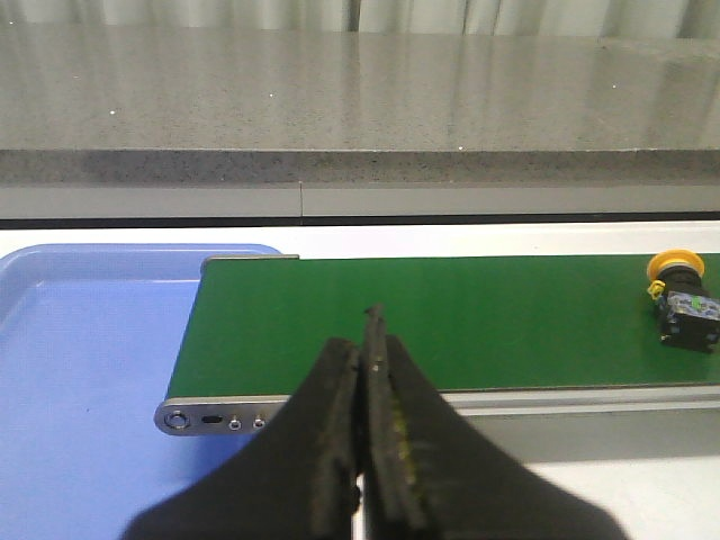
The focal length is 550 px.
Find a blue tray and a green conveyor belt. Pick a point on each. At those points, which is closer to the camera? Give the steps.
Blue tray: pixel (93, 315), depth ≈ 48.8 cm
Green conveyor belt: pixel (484, 321), depth ≈ 39.8 cm
Comparison: 39.8 < 48.8
Closer: green conveyor belt
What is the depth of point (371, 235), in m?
0.621
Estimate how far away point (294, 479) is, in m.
0.066
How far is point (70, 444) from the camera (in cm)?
37.1
